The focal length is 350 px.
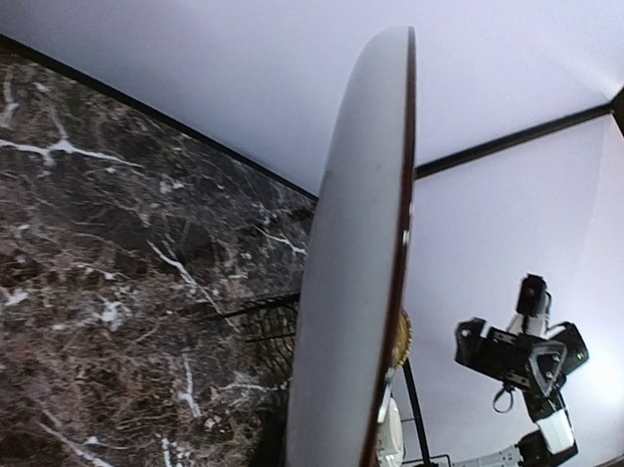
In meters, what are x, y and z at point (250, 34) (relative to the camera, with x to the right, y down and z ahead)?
(-0.069, -0.228, 0.346)

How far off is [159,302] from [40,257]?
0.134 meters

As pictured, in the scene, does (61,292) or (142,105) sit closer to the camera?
(61,292)

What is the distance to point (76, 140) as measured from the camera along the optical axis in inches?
10.69

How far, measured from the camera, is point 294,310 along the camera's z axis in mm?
593

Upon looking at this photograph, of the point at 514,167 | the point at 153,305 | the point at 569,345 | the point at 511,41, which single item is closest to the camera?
the point at 153,305

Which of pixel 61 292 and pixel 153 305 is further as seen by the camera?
pixel 153 305

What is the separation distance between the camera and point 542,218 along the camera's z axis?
31.24 inches

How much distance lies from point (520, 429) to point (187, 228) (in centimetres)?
96.9

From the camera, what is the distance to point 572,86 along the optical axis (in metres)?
0.599

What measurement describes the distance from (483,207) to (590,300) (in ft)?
1.337

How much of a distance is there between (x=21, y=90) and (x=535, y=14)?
2.121ft

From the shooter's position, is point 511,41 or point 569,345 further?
point 511,41

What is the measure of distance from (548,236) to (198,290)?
2.844ft

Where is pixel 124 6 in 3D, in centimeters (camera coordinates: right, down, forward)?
(-18.1, -22.1, 24.9)

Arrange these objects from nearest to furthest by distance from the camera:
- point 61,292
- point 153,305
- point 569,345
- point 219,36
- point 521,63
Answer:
point 61,292 → point 153,305 → point 219,36 → point 569,345 → point 521,63

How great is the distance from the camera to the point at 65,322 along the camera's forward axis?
0.712ft

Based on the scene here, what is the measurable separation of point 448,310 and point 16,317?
0.909 m

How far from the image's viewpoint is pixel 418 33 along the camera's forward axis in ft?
1.310

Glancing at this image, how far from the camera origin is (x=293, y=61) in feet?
1.356

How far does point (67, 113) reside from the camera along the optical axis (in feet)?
0.866

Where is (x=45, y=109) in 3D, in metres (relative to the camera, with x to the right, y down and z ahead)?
(-0.247, -0.116, 0.239)

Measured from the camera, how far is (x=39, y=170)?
22.7 centimetres
